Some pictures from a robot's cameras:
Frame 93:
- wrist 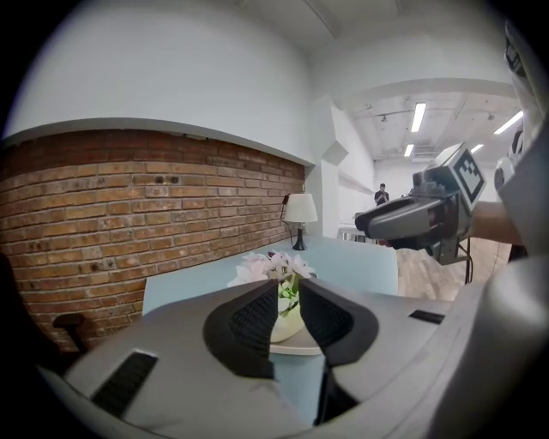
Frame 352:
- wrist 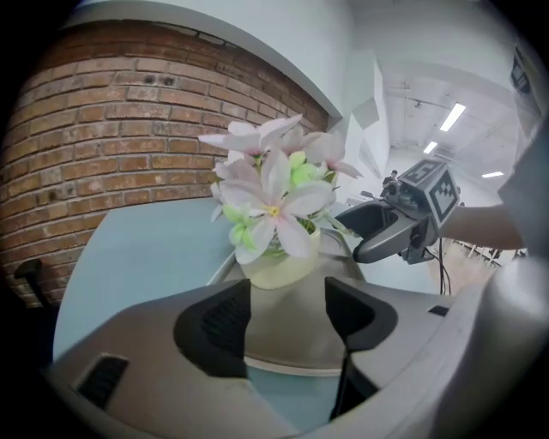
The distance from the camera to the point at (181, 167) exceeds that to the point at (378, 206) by 20.3 cm.
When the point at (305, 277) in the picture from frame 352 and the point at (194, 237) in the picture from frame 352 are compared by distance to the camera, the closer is the point at (305, 277) in the picture from frame 352.
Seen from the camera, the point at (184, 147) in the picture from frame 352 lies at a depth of 37.2 cm.
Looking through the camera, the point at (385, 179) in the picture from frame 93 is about 412.5 cm away.
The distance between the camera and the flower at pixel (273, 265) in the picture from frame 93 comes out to 23.6 cm.
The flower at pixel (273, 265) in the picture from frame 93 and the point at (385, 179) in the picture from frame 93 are 582.0 cm apart.
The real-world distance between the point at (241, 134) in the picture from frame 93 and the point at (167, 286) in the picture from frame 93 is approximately 77.2 cm.
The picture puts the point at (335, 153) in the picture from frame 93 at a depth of 111.2 cm.
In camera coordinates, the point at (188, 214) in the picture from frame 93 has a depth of 55.0 cm.
